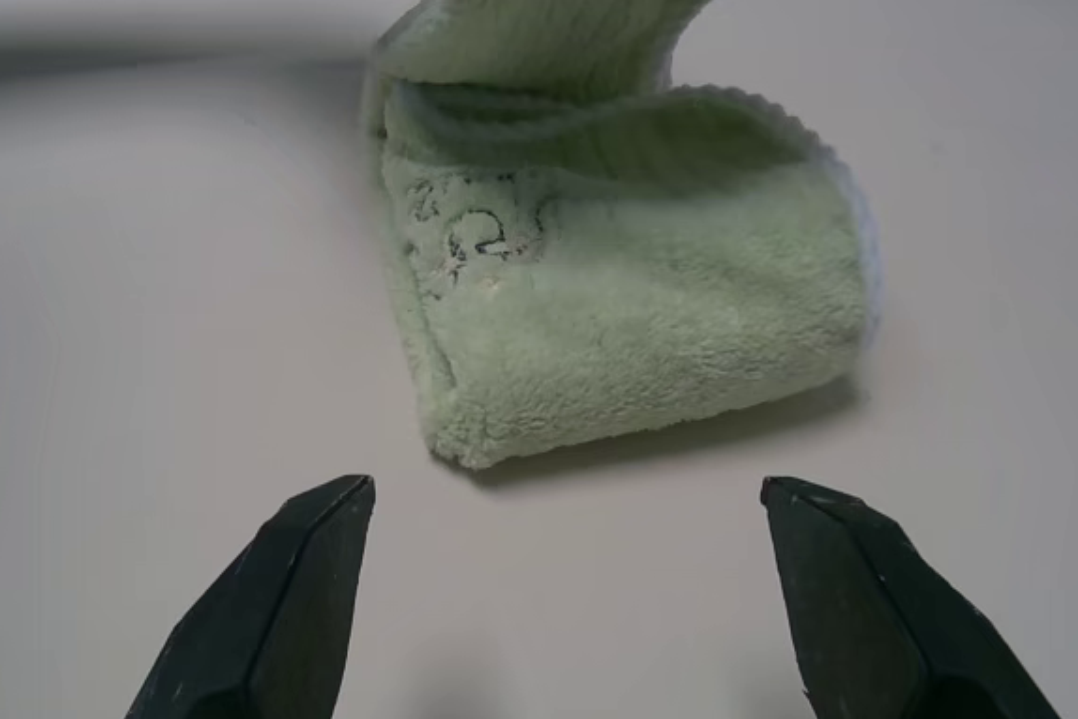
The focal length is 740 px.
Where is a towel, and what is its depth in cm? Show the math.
Position in the image: (624, 252)
Opposite edges: (386, 245), (823, 146)
Apparent size = sqrt((823 - 386)**2 + (245 - 146)**2) = 448 px
True size ~ 13.8 cm
Distance from the camera = focal length * true size / apparent size = 740 * 13.8 / 448 = 22.8 cm
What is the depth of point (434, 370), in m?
0.214
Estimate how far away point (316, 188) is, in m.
0.284
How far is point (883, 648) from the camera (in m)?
0.084
